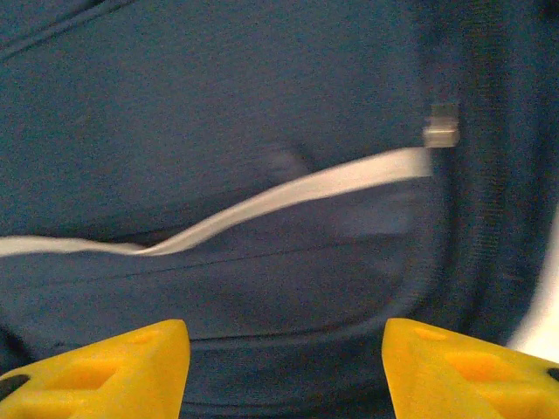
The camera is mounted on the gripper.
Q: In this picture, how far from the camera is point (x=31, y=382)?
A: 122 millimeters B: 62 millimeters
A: B
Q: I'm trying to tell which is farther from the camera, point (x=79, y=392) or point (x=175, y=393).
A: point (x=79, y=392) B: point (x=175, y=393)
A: B
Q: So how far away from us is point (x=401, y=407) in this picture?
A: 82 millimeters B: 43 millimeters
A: A
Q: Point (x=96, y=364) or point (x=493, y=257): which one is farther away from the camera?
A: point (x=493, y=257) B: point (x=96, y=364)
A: A
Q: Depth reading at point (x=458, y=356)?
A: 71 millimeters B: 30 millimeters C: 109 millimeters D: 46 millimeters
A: A
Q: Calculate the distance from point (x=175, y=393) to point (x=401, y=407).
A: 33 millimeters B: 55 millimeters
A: B
